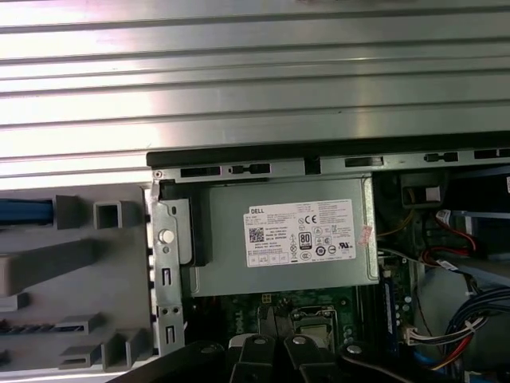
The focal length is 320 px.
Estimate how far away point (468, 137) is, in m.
0.216
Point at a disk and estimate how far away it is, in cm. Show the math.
Location: (24, 209)
Endpoints: (27, 199), (27, 224)
Apparent size = 224 − 199 = 25 px
True size ≈ 2.4 cm
Depth = focal length × true size ÷ apparent size = 320 × 2.4 ÷ 25 = 30.7 cm
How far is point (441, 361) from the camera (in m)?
0.323
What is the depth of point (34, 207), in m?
0.308
